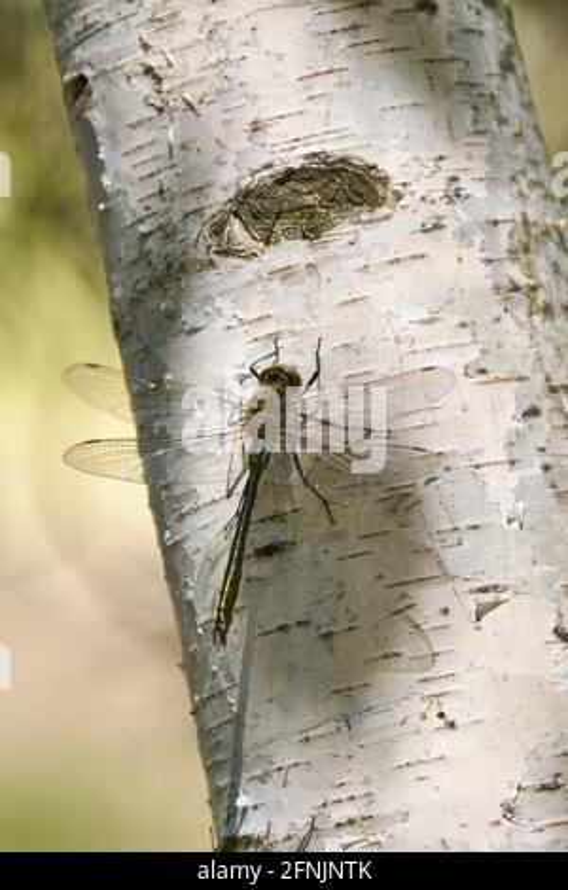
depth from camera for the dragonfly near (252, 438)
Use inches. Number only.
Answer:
20.1
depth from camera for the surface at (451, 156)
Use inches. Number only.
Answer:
20.4
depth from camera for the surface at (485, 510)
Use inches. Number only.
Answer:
19.5
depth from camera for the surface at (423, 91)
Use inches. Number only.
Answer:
20.5
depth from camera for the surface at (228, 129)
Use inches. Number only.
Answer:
20.4
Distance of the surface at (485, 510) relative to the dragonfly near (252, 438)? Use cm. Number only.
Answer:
4.5
